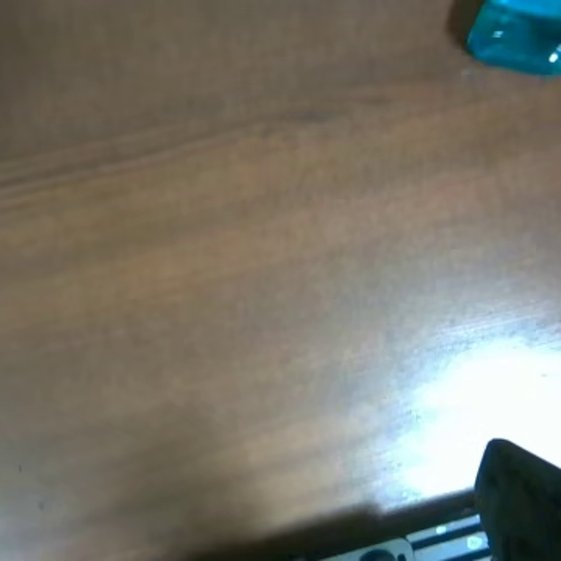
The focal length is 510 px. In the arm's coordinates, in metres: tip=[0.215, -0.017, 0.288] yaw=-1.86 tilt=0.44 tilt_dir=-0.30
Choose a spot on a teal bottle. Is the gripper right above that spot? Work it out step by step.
Teal bottle: at (529, 33)
Spot straight below the gripper: (232, 330)
Error right in the image ≈ 0.219 m
Error up in the image ≈ 0.222 m
Image right, in the arm's axes = (cos(yaw), sin(yaw)) = (cos(-1.86), sin(-1.86)) = (-0.285, -0.958)
Image up, in the arm's axes = (-sin(yaw), cos(yaw)) = (0.958, -0.285)
Move = error right × image right + error up × image up = 0.219 × (-0.285, -0.958) + 0.222 × (0.958, -0.285) = (0.150, -0.273) m
Target = tip + move = (0.215, -0.017) + (0.150, -0.273) = (0.365, -0.290) m
Distance to move = √(0.150² + (-0.273)²) = 0.311 m
Lined up (within 0.02 m)? 0.311 ≥ 0.02, so no
